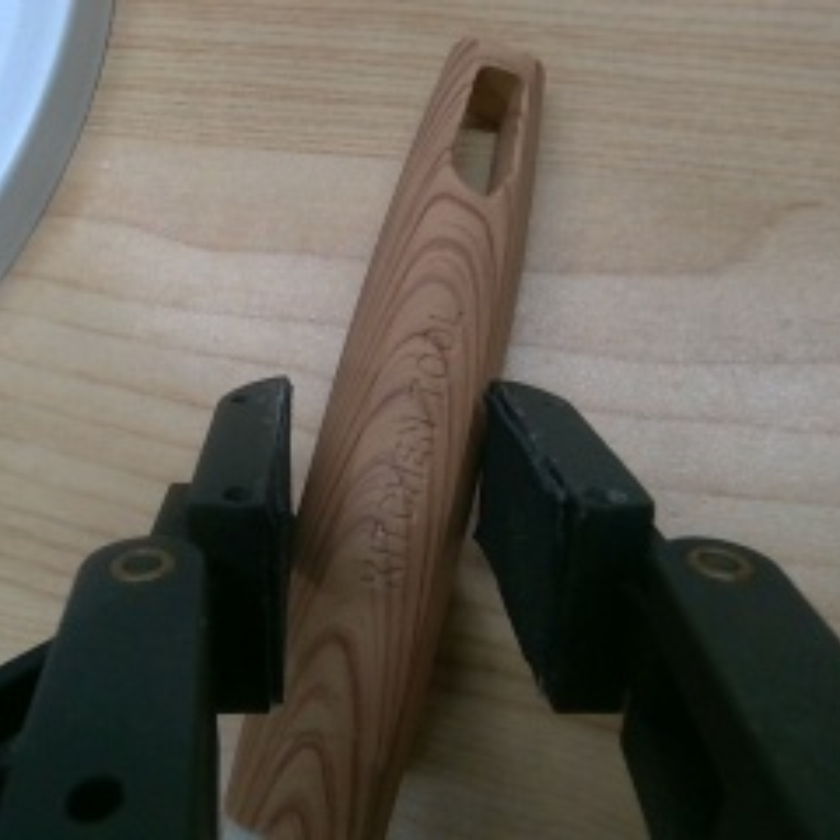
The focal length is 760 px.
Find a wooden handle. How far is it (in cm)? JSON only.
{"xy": [390, 481], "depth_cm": 9.0}
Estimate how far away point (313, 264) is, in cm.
13.2
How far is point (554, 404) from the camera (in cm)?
9.0
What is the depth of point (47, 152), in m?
0.140
